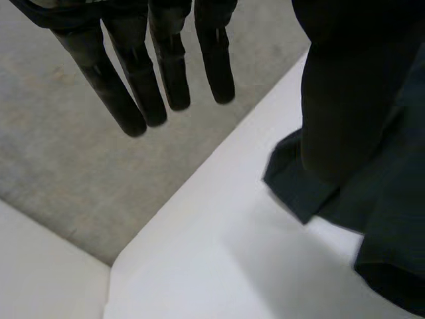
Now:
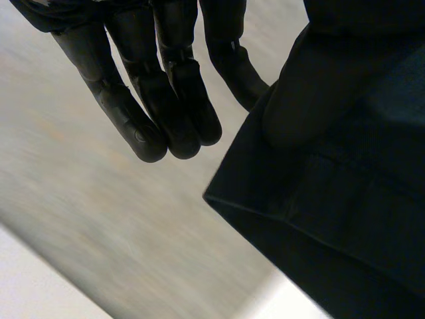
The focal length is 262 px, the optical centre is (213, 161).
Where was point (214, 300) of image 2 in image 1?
[127, 205]
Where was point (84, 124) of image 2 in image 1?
out of view
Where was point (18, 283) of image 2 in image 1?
out of view
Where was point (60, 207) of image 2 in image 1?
out of view
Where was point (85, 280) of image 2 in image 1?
[3, 191]
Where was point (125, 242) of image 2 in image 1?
[43, 157]
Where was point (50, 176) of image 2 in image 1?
out of view
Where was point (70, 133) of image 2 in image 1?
out of view
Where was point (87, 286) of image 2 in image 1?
[5, 196]
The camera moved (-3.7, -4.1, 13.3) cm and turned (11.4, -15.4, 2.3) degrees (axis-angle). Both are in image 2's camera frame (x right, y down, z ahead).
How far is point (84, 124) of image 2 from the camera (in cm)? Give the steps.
In image 1: out of view, so can't triangulate
Depth ≈ 56.0 cm
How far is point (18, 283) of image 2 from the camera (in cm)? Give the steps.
In image 1: out of view, so can't triangulate
Depth ≈ 55.5 cm
